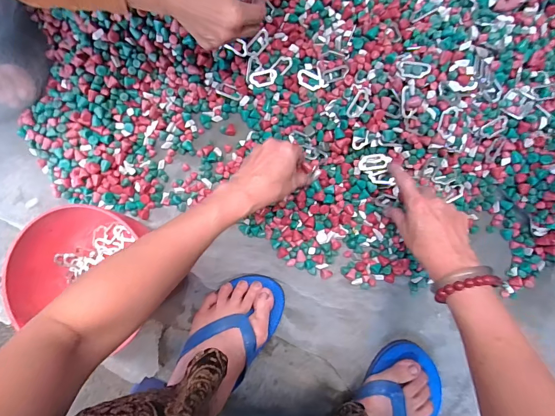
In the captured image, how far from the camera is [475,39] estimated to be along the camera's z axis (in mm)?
422

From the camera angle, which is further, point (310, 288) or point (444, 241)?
point (310, 288)

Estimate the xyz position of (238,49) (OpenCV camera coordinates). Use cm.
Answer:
(-5.3, -22.0, 48.7)

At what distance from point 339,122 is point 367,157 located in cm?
6.1

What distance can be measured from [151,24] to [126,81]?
8.6cm

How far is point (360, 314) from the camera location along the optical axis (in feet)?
1.648

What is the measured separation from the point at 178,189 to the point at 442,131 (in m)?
0.368

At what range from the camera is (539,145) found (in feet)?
1.511

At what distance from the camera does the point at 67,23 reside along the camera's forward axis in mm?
503

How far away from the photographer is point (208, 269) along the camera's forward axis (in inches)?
19.09

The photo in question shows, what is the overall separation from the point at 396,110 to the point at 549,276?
30.5 cm

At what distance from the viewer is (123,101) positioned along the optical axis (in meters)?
0.508

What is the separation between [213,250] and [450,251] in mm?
296

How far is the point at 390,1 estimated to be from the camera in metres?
0.478

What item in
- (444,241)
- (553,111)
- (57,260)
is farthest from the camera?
(57,260)

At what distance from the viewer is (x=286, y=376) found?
0.512 metres

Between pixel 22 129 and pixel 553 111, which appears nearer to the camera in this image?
pixel 553 111

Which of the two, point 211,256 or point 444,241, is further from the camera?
point 211,256

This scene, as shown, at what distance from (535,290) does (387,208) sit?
23.2 centimetres

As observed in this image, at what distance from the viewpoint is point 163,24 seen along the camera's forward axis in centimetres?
48.7

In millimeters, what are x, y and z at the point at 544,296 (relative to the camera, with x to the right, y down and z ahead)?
(363, 121, 480)

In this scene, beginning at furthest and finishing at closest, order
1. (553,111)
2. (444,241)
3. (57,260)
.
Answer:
(57,260), (553,111), (444,241)

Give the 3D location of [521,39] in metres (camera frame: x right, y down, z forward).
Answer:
(0.300, -0.207, 0.433)
